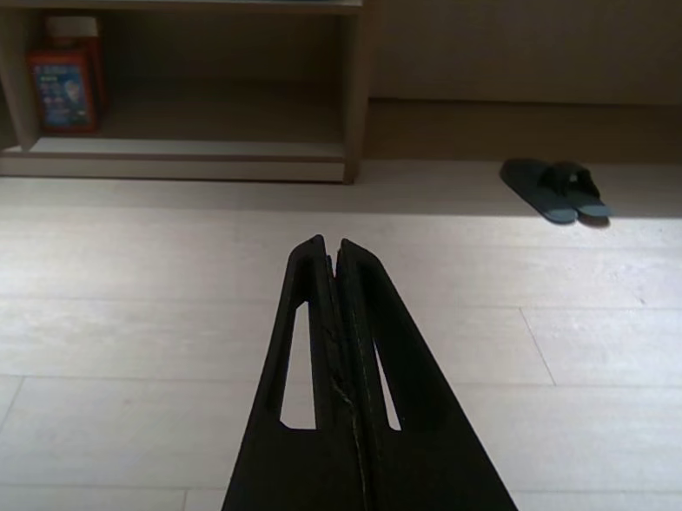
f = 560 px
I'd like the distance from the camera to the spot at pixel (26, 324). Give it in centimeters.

Maybe 96.2 cm.

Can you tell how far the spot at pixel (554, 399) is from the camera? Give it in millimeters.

Approximately 950 mm.

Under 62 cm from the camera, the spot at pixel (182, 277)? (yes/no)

No.

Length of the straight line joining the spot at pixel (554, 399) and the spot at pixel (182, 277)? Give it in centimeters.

Estimated: 71.5 cm.

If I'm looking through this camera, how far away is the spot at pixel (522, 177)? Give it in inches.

Its depth is about 58.7 in.

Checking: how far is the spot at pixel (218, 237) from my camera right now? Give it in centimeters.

Maybe 121.4 cm.

